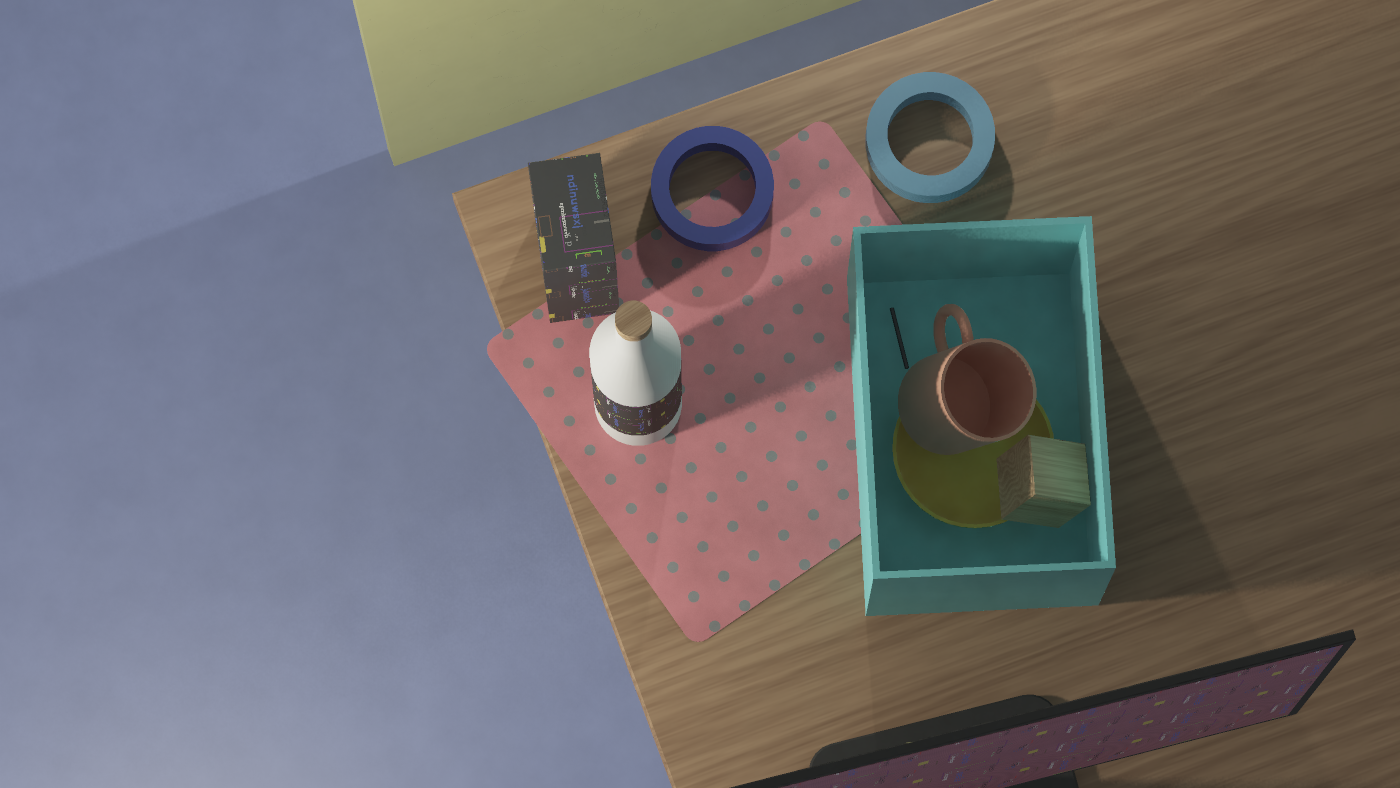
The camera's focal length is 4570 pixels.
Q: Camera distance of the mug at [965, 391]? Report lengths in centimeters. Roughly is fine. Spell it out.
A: three hundred ninety-one centimetres
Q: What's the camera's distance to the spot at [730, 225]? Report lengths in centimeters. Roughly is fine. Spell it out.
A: three hundred ninety-eight centimetres
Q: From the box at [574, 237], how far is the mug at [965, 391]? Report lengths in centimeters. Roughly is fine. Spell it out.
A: thirty-seven centimetres
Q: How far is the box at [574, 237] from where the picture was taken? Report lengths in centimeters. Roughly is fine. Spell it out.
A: three hundred eighty-one centimetres
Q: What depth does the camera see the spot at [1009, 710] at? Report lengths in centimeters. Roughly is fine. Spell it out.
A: three hundred ninety centimetres
